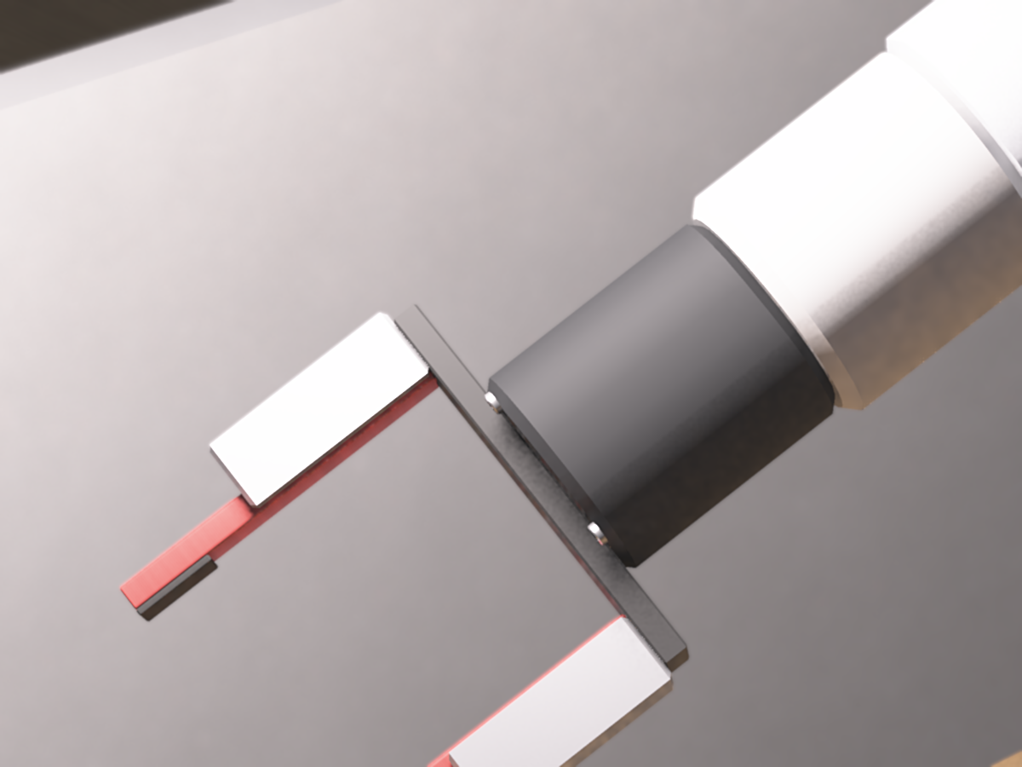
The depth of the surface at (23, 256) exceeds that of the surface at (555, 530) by 0.283 m.
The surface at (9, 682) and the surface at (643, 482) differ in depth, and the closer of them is the surface at (643, 482).
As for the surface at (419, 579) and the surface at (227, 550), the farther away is the surface at (419, 579).
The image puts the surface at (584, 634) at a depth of 1.324 m.
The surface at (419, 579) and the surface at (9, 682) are 0.150 m apart.
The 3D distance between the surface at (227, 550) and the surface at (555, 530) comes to 0.068 m.
